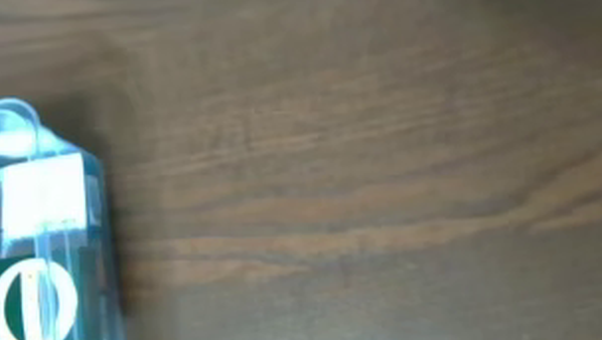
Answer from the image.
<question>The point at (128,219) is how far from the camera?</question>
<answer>0.448 m.</answer>
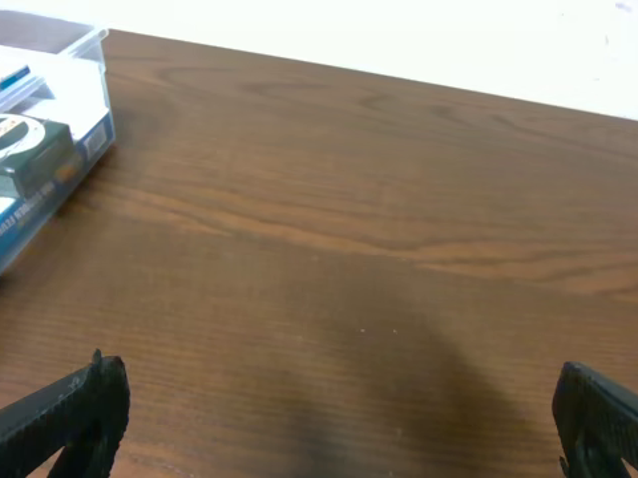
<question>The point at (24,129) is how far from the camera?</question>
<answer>0.304 m.</answer>
